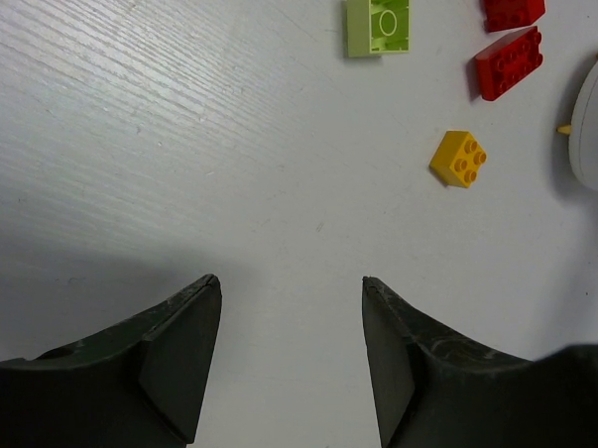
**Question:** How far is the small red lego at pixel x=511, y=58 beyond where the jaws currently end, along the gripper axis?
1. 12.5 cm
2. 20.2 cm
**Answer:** 2

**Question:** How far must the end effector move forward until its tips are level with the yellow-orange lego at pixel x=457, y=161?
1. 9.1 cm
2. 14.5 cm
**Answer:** 2

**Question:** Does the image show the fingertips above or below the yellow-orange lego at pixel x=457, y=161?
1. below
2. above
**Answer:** 1

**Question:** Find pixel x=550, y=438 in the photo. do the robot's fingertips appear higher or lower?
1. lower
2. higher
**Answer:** 2

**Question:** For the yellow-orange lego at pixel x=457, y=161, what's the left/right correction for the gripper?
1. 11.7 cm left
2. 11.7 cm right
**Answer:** 2

